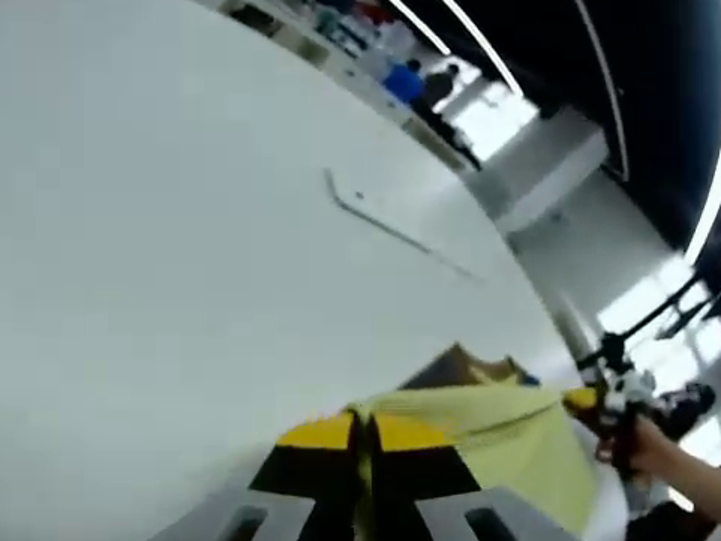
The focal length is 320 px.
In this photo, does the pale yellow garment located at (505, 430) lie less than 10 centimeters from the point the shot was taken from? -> Nope
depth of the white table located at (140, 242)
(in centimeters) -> 10.6 centimeters, roughly.
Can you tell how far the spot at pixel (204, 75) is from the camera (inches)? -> I'd say 9.3 inches.
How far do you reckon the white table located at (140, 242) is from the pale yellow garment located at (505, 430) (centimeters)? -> 24.1 centimeters or so.
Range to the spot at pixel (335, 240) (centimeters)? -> About 21.1 centimeters.
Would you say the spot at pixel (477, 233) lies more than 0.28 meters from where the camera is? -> Yep
